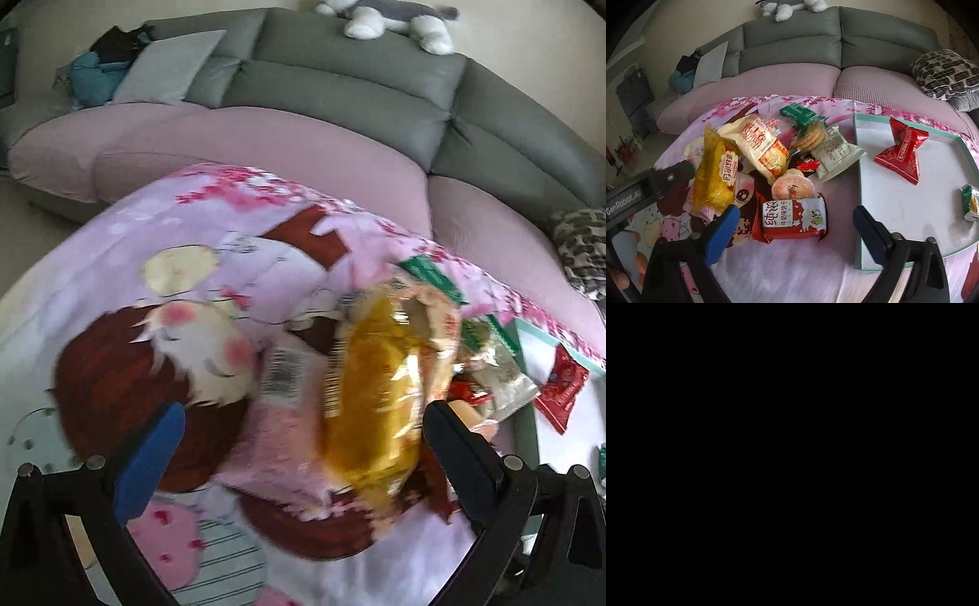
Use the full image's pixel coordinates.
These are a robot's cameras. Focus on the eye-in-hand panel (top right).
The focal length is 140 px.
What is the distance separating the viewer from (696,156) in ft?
0.795

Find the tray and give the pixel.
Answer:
(909, 210)

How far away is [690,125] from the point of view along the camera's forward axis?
0.355 metres

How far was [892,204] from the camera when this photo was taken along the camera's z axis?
0.141 metres

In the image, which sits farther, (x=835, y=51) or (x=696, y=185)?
(x=835, y=51)

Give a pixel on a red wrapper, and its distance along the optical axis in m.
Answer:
(904, 152), 0.145 m

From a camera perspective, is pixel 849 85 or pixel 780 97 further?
pixel 849 85

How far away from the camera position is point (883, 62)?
0.563 meters

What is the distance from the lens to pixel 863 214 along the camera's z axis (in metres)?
0.090

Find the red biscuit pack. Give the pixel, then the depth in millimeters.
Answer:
[792,219], 133 millimeters

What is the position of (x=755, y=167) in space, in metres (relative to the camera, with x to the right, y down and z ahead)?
(-0.049, 0.003, 0.173)

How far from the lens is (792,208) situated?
141mm

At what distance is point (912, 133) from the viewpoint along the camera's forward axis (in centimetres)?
13.7

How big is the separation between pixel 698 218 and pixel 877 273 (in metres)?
0.236

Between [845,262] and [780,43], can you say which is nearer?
[845,262]

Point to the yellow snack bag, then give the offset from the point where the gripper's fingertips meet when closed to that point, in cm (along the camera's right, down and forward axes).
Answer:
(715,172), offset (-8.9, -2.7, 1.2)

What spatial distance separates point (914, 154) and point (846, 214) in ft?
0.391

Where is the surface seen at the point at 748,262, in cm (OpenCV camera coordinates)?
(-5.2, 10.8, 12.5)

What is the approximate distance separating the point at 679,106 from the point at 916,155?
3.975ft

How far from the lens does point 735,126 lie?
0.157 m

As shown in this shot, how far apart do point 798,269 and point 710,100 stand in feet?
2.456
